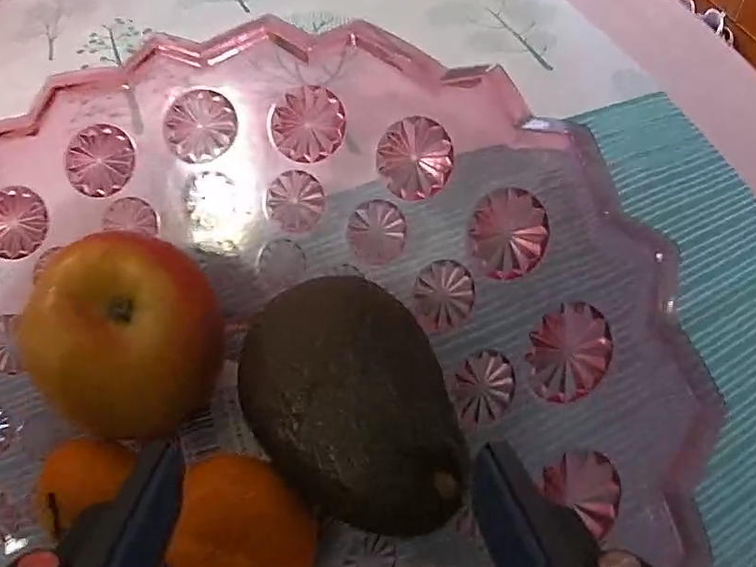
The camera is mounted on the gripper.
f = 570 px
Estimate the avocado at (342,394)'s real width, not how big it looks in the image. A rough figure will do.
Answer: approx. 5 cm
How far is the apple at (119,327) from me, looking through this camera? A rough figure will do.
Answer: approx. 16 cm
